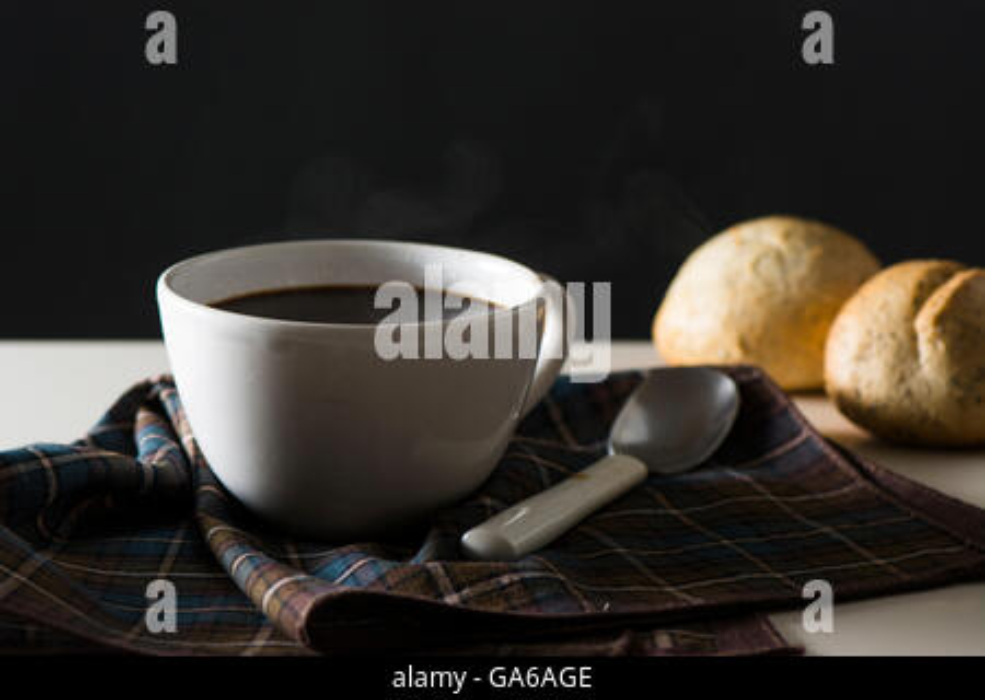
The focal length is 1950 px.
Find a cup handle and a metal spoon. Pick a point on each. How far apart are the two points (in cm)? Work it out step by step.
Cup handle: at (548, 342), depth ~ 59.1 cm
Metal spoon: at (633, 453), depth ~ 62.6 cm
Offset across the image ~ 4.6 cm
Depth offset = 62.6 - 59.1 = 3.5 cm
Straight-line distance = sqrt(offset across the image**2 + depth offset**2) = sqrt(4.6**2 + 3.5**2) = 5.8 cm
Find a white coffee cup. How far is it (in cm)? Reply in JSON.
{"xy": [342, 390], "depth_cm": 52.0}
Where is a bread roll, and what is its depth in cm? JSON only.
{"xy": [762, 298], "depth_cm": 70.4}
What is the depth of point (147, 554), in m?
0.534
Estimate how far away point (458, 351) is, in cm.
52.5
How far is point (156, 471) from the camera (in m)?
0.561
